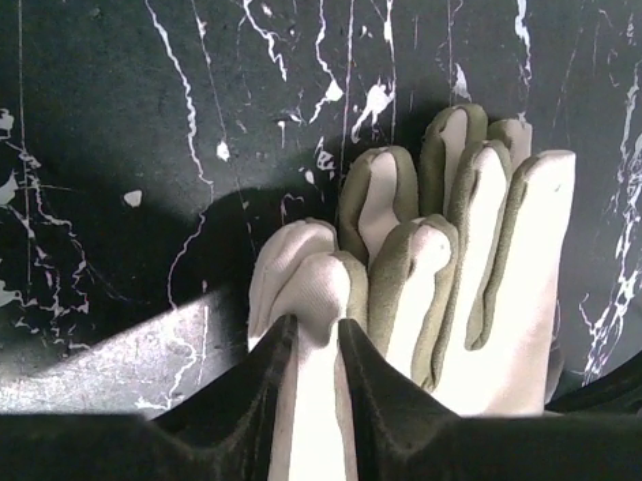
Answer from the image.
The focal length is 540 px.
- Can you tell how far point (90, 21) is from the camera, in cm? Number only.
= 11.5
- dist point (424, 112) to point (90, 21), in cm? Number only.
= 11.2
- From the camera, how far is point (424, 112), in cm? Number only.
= 18.8
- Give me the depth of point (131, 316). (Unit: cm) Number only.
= 14.1
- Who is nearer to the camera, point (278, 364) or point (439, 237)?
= point (278, 364)
